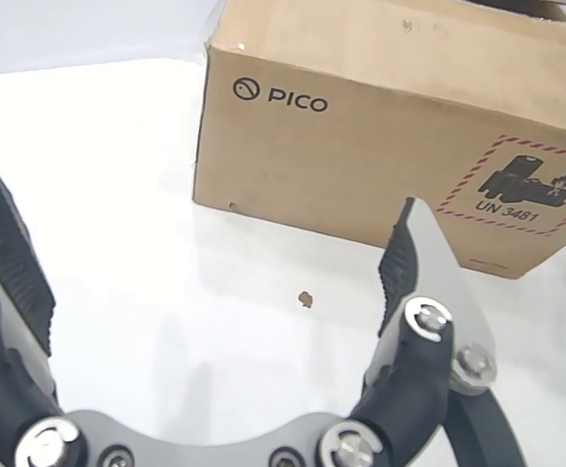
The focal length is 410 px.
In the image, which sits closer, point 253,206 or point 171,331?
point 171,331

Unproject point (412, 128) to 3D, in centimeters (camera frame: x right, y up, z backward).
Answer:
(8.4, 6.9, -28.1)

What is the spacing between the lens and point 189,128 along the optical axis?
1.403ft

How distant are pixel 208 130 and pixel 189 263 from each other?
0.114 m

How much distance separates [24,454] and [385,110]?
10.32 inches

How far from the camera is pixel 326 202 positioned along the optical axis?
1.154 ft

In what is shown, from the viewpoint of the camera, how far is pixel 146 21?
162.1cm

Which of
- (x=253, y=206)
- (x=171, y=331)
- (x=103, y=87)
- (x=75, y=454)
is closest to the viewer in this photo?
(x=75, y=454)

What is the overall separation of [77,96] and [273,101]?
10.71 inches

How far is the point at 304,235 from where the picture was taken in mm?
385

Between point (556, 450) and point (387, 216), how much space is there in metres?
0.200

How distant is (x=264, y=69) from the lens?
0.250 m

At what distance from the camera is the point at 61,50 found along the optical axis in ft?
4.561

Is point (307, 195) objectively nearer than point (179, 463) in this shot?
No

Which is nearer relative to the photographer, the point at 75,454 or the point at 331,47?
the point at 75,454

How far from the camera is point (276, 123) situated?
0.286 m

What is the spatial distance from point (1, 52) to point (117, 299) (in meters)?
1.547

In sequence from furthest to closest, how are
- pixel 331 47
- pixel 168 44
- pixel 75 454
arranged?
1. pixel 168 44
2. pixel 331 47
3. pixel 75 454

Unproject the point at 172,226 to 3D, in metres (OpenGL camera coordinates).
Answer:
(-0.096, 0.005, -0.355)

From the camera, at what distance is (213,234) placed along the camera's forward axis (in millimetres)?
362

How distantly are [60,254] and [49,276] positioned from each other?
0.020m

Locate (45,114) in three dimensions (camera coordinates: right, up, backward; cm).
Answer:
(-25.1, 12.6, -38.8)

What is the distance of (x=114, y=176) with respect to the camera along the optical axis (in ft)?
1.209
